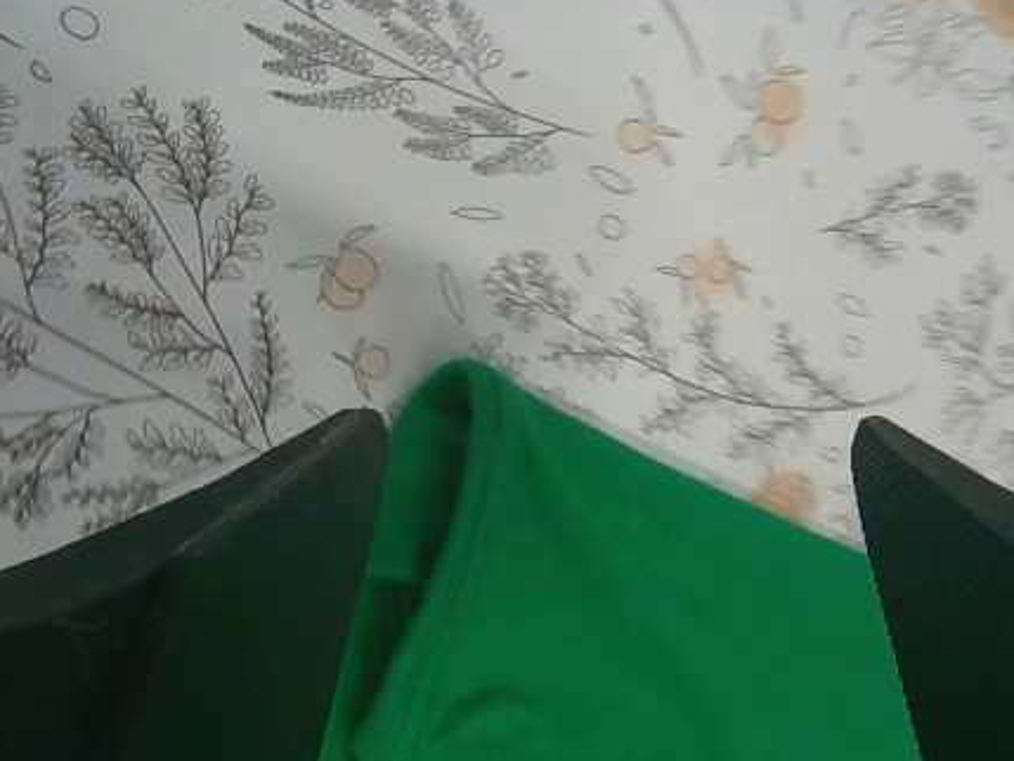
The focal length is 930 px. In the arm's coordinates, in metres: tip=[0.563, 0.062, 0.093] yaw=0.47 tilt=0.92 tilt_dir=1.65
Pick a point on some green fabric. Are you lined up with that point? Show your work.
Green fabric: pixel (641, 681)
Where the gripper would land, going straight down: (490, 390)
Offset right in the picture ≈ 0.039 m
Offset up in the picture ≈ -0.075 m
Picture right, in the arm's axes = (cos(yaw), sin(yaw)) = (cos(0.47), sin(0.47)) = (0.892, 0.453)
Picture up, in the arm's axes = (-sin(yaw), cos(yaw)) = (-0.453, 0.892)
Move = offset right × picture right + offset up × picture up = 0.039 × (0.892, 0.453) + (-0.075) × (-0.453, 0.892) = (0.069, -0.049) m
New position = tip + move = (0.563, 0.062) + (0.069, -0.049) = (0.632, 0.013) m
Distance to move = √(0.069² + (-0.049)²) = 0.085 m
Lined up (within 0.02 m)? 0.085 ≥ 0.02, so no
